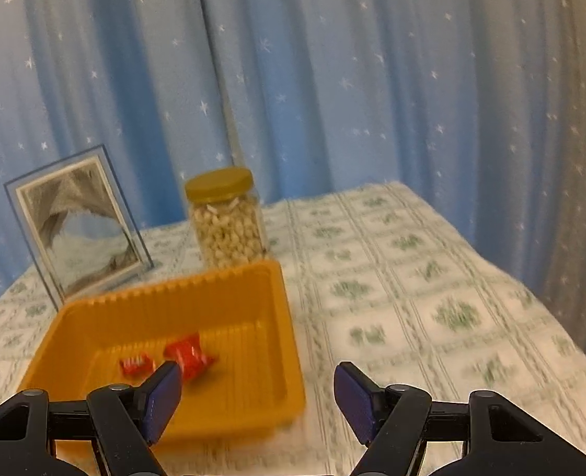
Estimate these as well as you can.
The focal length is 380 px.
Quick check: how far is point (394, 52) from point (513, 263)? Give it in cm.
58.7 centimeters
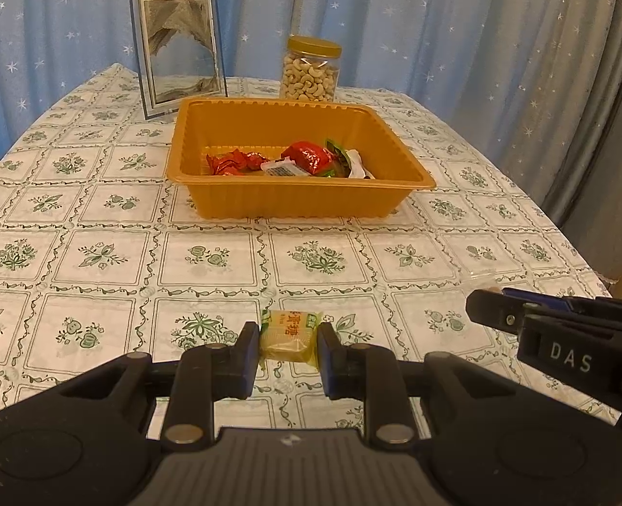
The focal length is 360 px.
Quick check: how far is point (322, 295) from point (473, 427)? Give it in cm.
25.0 centimeters
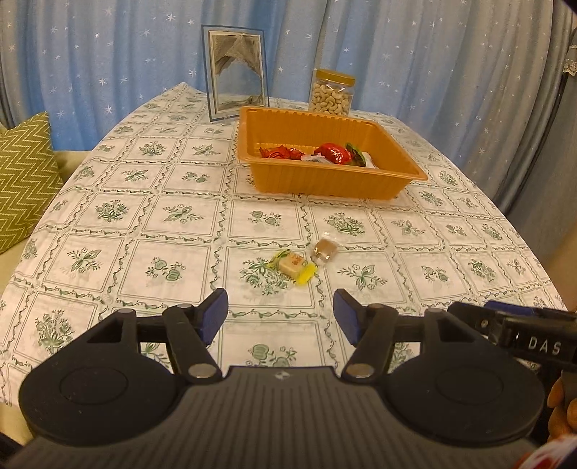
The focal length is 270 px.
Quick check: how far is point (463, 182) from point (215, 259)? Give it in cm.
56.6 centimeters
